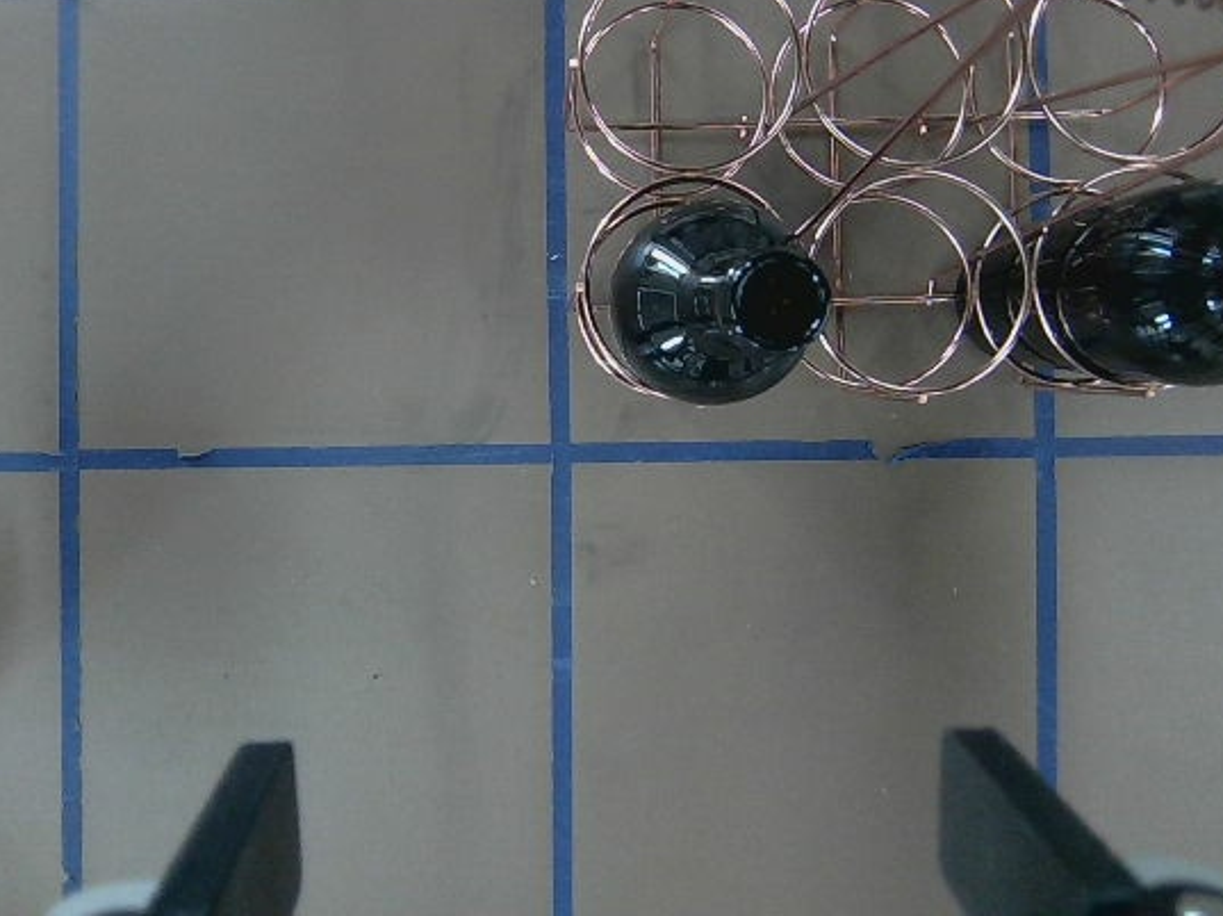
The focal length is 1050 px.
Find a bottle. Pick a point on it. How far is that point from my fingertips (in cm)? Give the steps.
Where the fingertips would meet: pixel (613, 758), depth ~ 16.0 cm
Bottle: pixel (718, 299), depth ~ 27.9 cm
Ahead = object depth - fingertip depth = 27.9 - 16.0 = 11.9 cm
Right of the fingertips ~ 3.6 cm
Down from the fingertips ~ -7.7 cm
Straight-line distance = sqrt(ahead**2 + right**2 + down**2) = sqrt(11.9**2 + 3.6**2 + (-7.7)**2) = 14.6 cm
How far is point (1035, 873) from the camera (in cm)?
11.8
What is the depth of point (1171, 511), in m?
0.516
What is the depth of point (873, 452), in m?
0.518
